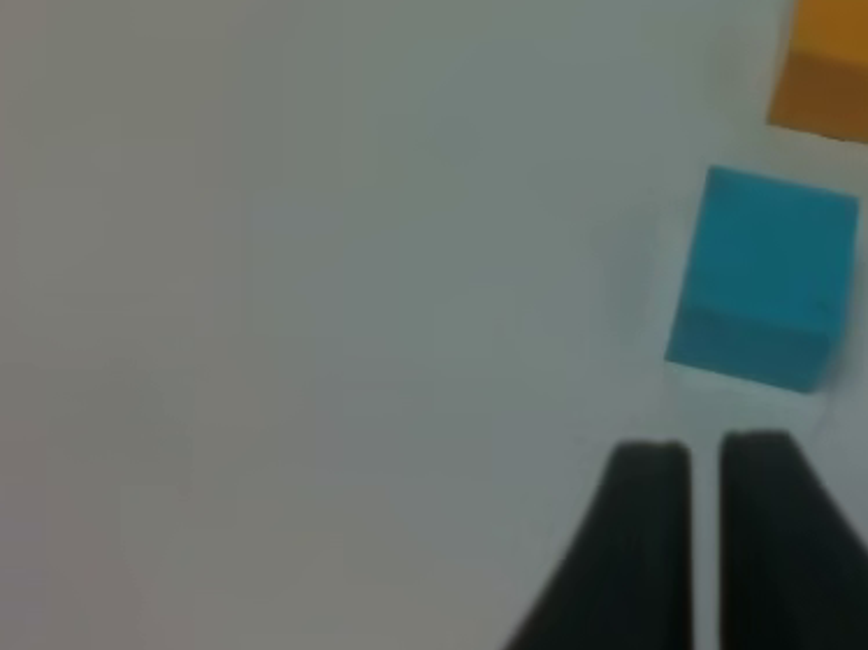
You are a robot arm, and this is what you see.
<question>need width of the blue cube located at [762, 272]</question>
<answer>About 1.6 inches.</answer>
<question>distance from camera to the blue cube located at [762, 272]?</question>
<answer>About 13.7 inches.</answer>
<question>what is distance between the blue cube located at [762, 272] and the orange cube located at [855, 42]</question>
<answer>About 3.0 inches.</answer>
